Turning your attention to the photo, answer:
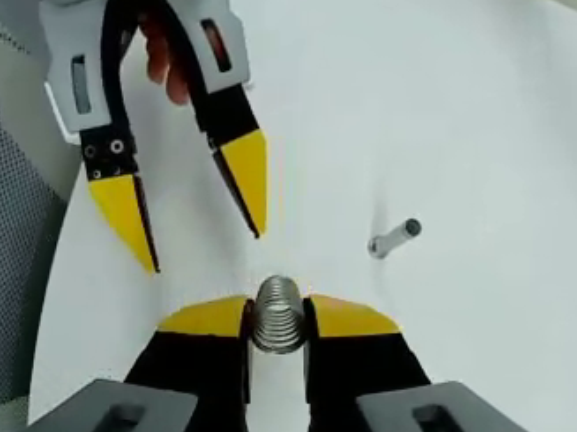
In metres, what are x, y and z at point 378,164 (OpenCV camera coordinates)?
(0.070, -0.038, 0.285)

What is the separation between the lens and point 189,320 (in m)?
0.097

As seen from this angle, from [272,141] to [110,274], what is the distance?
0.153m

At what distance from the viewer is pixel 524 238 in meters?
0.285

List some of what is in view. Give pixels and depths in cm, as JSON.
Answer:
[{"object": "spring", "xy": [281, 318], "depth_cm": 11.2}]

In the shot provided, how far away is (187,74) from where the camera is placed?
157 millimetres

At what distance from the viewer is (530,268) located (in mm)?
277

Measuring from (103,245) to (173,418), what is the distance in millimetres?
211

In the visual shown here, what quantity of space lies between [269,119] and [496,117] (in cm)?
22.5

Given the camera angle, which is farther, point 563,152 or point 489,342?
point 563,152

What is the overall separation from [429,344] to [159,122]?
10.31 inches

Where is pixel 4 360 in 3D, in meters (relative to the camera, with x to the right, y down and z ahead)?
(-0.211, 0.127, 0.213)

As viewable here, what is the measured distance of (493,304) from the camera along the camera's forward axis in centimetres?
26.4

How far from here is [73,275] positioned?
228mm

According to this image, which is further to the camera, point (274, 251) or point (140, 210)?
point (274, 251)

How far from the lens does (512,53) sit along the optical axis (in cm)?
35.4

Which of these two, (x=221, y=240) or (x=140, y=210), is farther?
(x=221, y=240)

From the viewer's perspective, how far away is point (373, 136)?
0.958ft
